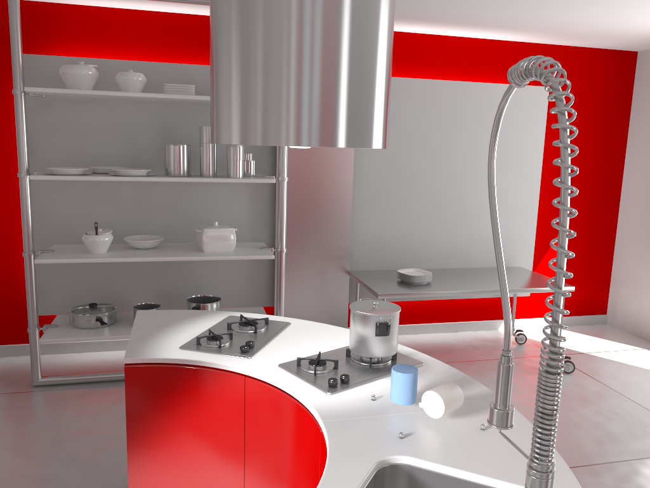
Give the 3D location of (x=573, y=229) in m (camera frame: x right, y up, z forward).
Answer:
(2.36, 0.14, 5.34)

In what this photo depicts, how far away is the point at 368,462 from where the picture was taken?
140 cm

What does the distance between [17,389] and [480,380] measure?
10.5 feet

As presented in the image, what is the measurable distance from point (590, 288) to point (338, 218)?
2808 millimetres

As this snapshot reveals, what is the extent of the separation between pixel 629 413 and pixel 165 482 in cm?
302

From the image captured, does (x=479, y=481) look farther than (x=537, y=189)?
No

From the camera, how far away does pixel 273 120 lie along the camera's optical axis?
1747 millimetres

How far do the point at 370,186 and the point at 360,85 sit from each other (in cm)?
269

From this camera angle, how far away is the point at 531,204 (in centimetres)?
485

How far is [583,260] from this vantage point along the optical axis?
5.43 meters

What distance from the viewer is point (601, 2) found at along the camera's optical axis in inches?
140

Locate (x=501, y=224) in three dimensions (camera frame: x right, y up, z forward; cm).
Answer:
(151, 17, 481)

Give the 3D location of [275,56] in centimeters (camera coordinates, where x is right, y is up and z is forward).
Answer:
(-15, 57, 171)

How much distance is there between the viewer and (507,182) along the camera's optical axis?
476 cm

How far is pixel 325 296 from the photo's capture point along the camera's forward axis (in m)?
4.46

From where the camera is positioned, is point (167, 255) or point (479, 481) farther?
point (167, 255)

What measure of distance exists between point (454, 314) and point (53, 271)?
11.1ft

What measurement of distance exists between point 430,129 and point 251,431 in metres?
3.17

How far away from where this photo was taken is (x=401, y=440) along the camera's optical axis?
1519 mm

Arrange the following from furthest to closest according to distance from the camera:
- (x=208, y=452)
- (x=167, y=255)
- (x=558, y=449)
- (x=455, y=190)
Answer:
1. (x=455, y=190)
2. (x=167, y=255)
3. (x=558, y=449)
4. (x=208, y=452)

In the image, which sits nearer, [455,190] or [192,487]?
[192,487]

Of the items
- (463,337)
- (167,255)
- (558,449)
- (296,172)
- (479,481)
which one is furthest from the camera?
(463,337)

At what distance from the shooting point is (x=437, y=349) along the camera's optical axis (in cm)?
475
